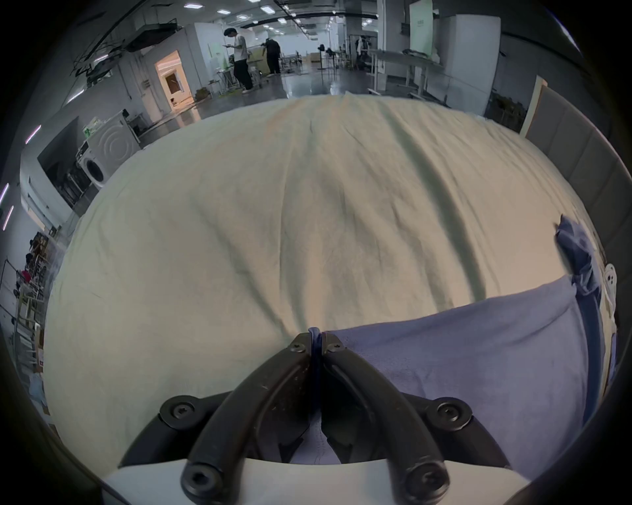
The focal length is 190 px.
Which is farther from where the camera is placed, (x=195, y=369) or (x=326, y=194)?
(x=326, y=194)

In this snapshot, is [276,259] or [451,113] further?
[451,113]

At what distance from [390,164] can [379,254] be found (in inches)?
5.68

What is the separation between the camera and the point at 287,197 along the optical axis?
0.638ft

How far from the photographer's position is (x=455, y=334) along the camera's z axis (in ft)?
0.39

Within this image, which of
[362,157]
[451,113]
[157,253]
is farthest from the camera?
[451,113]

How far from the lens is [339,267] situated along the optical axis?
0.15 meters

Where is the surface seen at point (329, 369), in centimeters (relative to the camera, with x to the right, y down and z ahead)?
(0.6, 5.3, 7.4)

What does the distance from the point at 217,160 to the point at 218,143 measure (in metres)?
0.09

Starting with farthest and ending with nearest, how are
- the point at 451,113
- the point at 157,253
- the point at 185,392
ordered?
the point at 451,113 > the point at 157,253 > the point at 185,392

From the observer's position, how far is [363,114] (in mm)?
329

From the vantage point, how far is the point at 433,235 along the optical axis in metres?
0.16

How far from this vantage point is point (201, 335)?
4.94 inches

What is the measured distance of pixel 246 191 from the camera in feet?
0.68

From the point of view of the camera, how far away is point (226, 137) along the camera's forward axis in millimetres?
321

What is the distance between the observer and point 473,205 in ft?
0.58

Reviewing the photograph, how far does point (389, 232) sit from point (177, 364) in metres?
0.22

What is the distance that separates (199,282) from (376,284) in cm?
15.4

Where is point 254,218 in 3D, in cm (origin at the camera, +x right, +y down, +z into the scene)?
(-6.3, -3.6, 18.3)

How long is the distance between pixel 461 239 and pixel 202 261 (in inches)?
10.16

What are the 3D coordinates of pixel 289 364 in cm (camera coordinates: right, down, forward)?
(-1.1, 4.8, 7.2)

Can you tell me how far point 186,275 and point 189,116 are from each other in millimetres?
4907

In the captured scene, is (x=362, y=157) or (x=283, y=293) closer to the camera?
(x=283, y=293)
